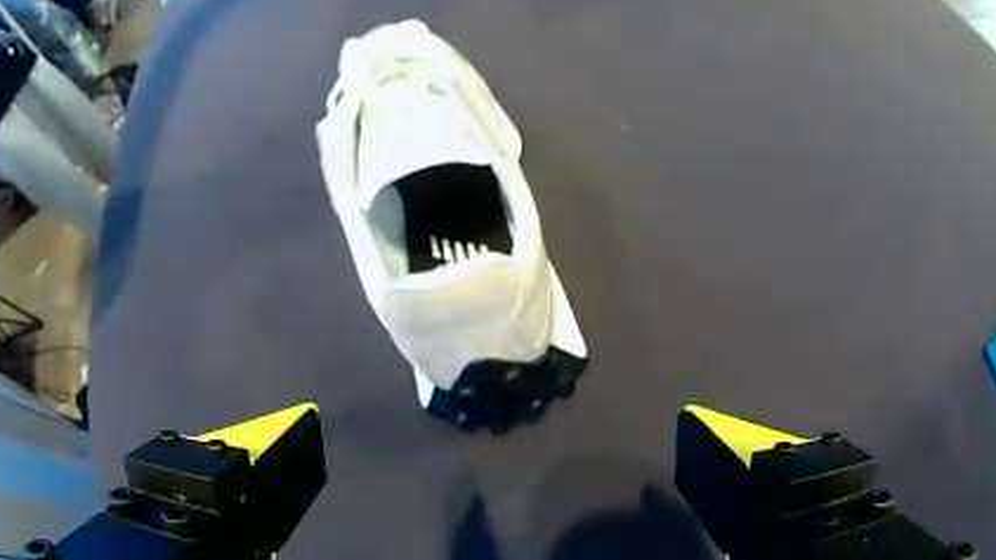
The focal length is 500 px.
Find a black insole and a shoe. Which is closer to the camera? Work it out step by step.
Black insole: at (451, 202), depth ≈ 27.8 cm
Shoe: at (418, 147), depth ≈ 22.2 cm
Comparison: 22.2 < 27.8
Closer to the camera: shoe
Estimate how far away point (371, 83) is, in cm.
26.1
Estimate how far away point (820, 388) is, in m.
0.226
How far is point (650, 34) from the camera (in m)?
0.382
